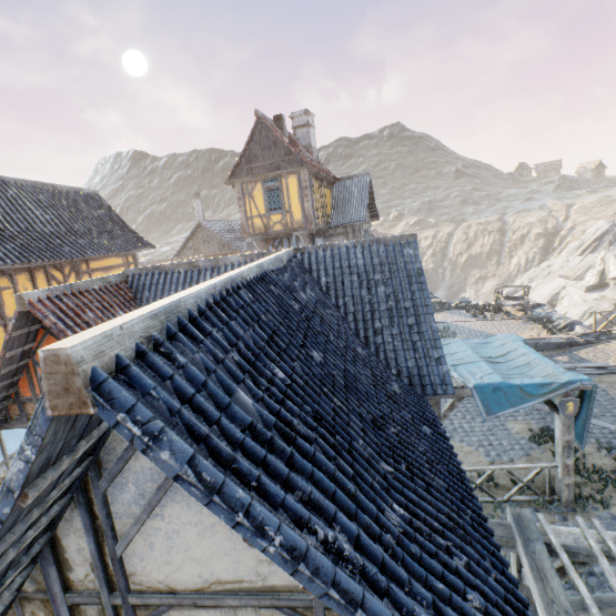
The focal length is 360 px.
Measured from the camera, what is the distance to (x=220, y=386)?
2413 mm

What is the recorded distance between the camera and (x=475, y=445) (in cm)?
1086

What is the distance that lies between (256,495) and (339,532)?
0.64 m

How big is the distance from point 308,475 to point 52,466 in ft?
4.94

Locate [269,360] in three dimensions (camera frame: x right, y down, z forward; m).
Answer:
(-0.37, 0.48, 3.33)

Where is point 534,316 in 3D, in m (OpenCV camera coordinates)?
(13.65, 0.49, 21.92)

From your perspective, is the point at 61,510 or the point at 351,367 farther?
the point at 351,367

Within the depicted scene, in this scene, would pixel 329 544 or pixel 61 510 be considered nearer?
pixel 329 544

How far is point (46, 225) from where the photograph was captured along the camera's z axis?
11.9m

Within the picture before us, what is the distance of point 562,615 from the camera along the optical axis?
3.46 metres

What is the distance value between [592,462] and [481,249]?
6175 centimetres

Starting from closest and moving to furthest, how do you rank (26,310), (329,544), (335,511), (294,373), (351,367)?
(329,544) → (335,511) → (294,373) → (351,367) → (26,310)

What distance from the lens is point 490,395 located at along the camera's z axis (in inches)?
312

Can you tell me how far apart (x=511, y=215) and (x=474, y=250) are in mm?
16637

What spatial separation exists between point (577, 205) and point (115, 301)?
82657 millimetres

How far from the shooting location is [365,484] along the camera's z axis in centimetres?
293

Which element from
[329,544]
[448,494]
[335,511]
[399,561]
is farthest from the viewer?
[448,494]

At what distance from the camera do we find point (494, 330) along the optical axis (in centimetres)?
2061

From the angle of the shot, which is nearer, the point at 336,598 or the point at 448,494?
the point at 336,598

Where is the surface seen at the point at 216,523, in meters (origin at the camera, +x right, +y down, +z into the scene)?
(-0.70, 1.65, 2.77)

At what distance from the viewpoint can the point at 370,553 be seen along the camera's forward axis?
2.26 metres

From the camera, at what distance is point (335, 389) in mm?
4167

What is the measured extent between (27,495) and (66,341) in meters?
0.88
